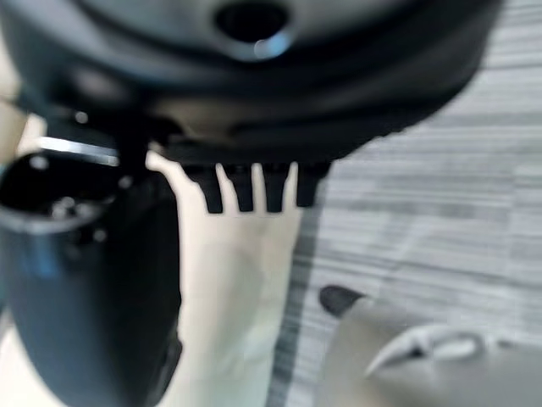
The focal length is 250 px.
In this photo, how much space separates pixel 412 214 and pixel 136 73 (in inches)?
26.01

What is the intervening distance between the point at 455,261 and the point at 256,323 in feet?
1.579

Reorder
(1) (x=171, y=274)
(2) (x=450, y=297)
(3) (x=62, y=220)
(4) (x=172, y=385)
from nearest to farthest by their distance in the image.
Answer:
(3) (x=62, y=220)
(1) (x=171, y=274)
(4) (x=172, y=385)
(2) (x=450, y=297)

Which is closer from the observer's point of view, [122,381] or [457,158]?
[122,381]

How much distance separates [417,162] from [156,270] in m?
0.691

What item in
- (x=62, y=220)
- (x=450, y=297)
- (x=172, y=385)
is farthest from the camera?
(x=450, y=297)

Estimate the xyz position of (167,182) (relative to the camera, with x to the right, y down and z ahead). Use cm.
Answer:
(-2.6, -0.7, 6.4)

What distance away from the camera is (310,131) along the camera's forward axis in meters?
0.060

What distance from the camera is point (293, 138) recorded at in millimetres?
62

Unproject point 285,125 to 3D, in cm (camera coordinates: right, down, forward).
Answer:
(0.3, -1.9, 5.7)

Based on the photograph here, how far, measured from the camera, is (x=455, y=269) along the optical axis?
0.549 meters

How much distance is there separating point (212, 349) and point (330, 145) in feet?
0.921

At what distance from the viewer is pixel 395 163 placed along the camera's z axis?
2.097 ft

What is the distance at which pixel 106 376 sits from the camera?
0.061m

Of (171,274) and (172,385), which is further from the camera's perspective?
(172,385)

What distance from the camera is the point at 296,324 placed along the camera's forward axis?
0.556 metres

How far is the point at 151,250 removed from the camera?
2.38 inches

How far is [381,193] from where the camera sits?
635mm

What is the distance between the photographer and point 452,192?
58.0 centimetres

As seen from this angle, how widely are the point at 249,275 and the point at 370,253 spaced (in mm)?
415

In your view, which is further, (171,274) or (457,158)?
(457,158)

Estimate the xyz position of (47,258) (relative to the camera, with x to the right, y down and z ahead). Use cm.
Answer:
(-4.0, 0.8, 4.6)

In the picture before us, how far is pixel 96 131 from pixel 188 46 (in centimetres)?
2.7
